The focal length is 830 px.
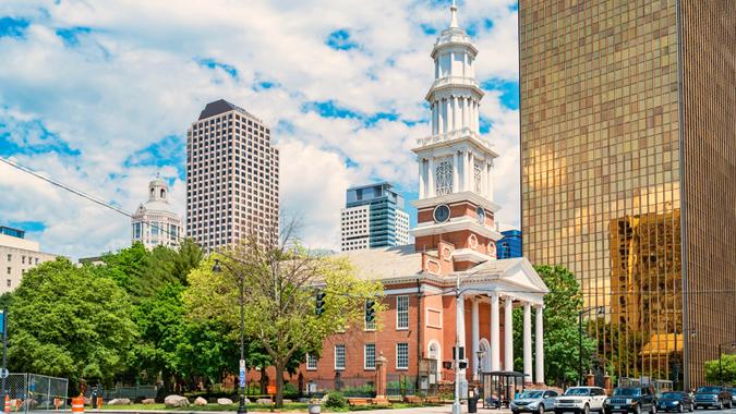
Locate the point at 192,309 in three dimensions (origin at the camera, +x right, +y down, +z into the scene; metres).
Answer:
(-14.19, 8.33, 67.19)

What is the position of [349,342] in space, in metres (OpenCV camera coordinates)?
(-1.77, 12.93, 79.12)

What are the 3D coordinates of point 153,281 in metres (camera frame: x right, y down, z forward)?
(-20.10, 6.99, 77.75)

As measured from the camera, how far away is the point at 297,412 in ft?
162

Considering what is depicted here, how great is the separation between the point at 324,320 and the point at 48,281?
829 inches

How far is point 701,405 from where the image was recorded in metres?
65.8

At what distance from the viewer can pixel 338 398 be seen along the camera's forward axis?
53875mm

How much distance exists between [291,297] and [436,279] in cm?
2036

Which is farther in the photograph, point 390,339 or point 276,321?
point 390,339

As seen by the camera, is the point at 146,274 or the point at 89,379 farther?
the point at 146,274

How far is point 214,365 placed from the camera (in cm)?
6750

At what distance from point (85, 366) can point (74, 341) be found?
2.07 meters

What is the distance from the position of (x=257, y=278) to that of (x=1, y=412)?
22.7 meters

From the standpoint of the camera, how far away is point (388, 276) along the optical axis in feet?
256

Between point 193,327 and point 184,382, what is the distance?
46.0ft

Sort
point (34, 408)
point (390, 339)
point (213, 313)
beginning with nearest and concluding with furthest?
point (34, 408)
point (213, 313)
point (390, 339)

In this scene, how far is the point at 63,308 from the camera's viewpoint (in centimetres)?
6150

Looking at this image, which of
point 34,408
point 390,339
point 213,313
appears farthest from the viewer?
point 390,339

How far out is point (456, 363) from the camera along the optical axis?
4956cm

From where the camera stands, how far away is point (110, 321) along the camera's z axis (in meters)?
64.3

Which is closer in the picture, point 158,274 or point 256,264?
point 256,264

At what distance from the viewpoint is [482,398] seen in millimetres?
64750

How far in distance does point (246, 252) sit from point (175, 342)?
1214cm
